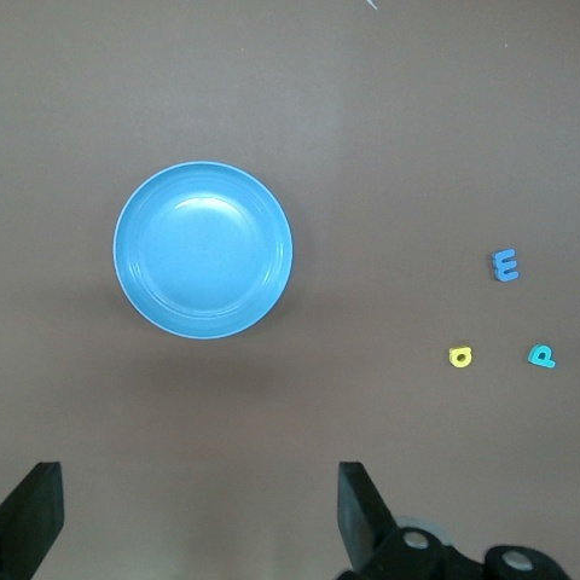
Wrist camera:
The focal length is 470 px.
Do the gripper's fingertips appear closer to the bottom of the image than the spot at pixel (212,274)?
Yes.
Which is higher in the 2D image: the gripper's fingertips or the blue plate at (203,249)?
The blue plate at (203,249).
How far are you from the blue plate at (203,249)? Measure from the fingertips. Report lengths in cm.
~38.7 centimeters.
